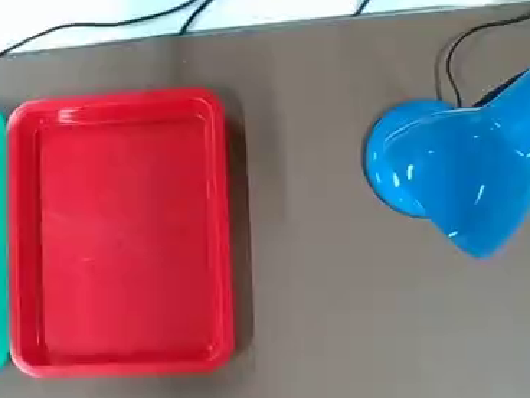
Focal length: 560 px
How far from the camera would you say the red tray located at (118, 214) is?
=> 680 mm
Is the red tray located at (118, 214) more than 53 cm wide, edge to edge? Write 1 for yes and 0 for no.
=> 0
